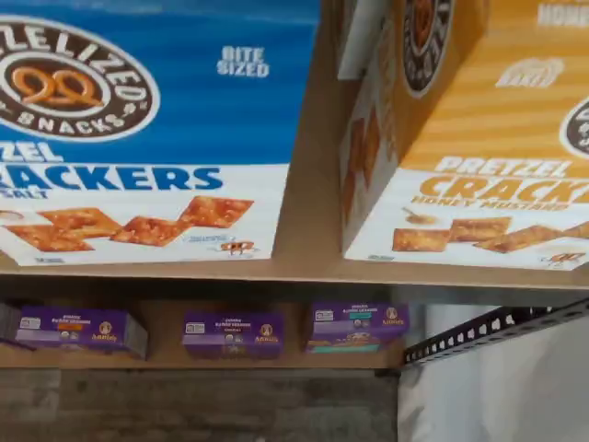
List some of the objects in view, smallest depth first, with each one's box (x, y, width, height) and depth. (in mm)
blue pretzel cracker box: [0, 0, 319, 265], 181 mm
yellow pretzel cracker box: [341, 0, 248, 270], 189 mm
purple snack box: [17, 307, 130, 52], 748 mm
purple snack box: [182, 311, 102, 48], 764 mm
purple snack box: [306, 302, 104, 52], 778 mm
purple snack box: [0, 303, 30, 47], 814 mm

